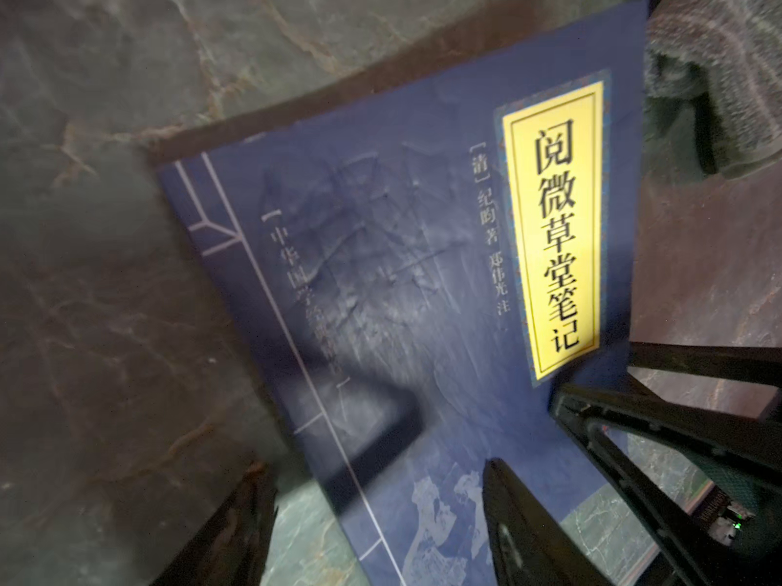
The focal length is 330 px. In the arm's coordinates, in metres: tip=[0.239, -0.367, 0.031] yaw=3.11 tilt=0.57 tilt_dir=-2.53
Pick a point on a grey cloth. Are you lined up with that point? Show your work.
Grey cloth: at (765, 53)
Going straight down, the gripper lands at: (363, 455)
Offset right in the image ≈ 0.161 m
Offset up in the image ≈ 0.132 m
Image right, in the arm's axes = (cos(yaw), sin(yaw)) = (cos(3.11), sin(3.11)) = (-1.000, 0.032)
Image up, in the arm's axes = (-sin(yaw), cos(yaw)) = (-0.032, -1.000)
Move = offset right * image right + offset up * image up = 0.161 * (-1.000, 0.032) + 0.132 * (-0.032, -1.000) = (-0.165, -0.127) m
Goal = tip + move = (0.239, -0.367) + (-0.165, -0.127) = (0.074, -0.494) m
Length of the move = sqrt((-0.165)^2 + (-0.127)^2) = 0.208 m
Lined up (within 0.02 m)? 0.208 >= 0.02, so no
